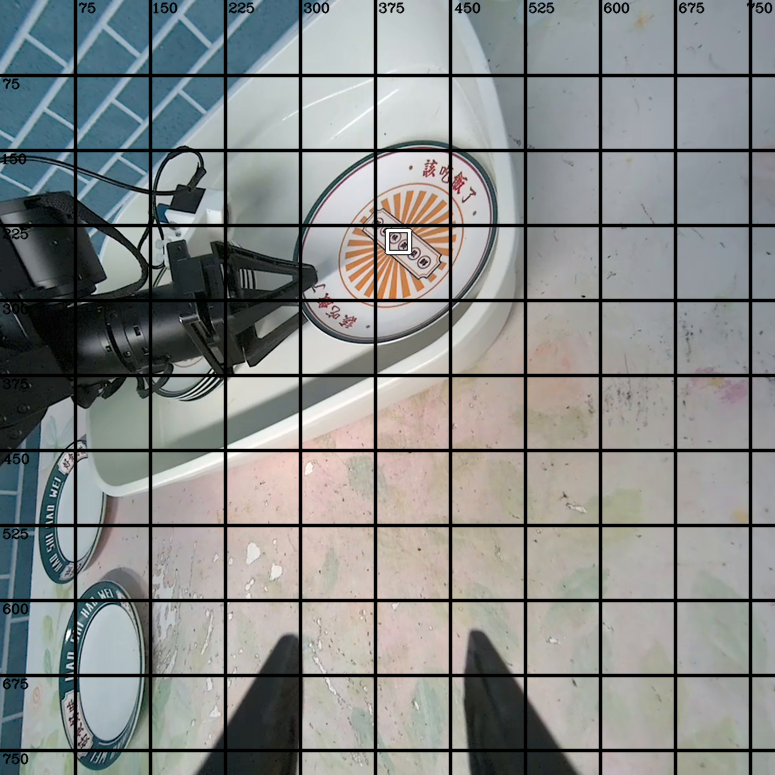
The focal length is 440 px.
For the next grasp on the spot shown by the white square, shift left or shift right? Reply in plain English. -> Hmm, right.
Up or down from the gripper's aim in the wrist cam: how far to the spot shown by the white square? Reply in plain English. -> Just 3.6 centimeters up.
